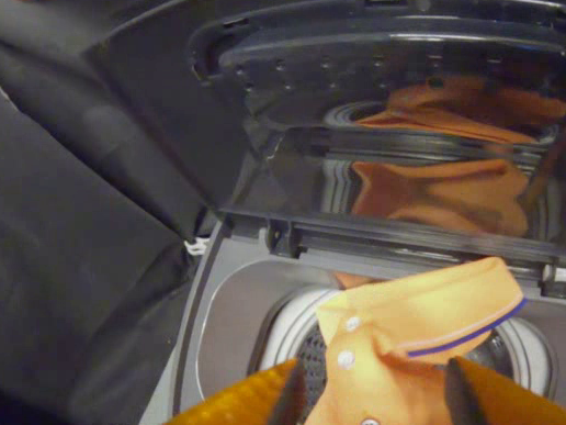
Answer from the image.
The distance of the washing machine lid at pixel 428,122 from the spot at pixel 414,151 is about 0.8 in.
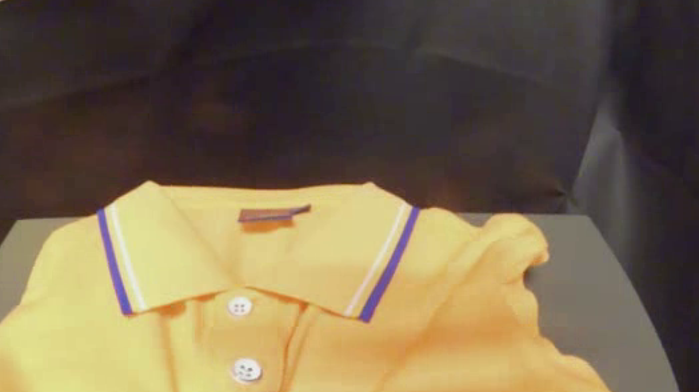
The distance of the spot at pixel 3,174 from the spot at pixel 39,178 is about 2.5 in.
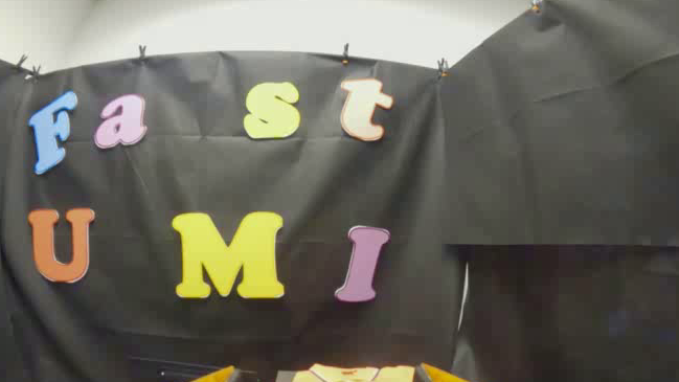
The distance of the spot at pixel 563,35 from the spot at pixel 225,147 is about 42.3 in.
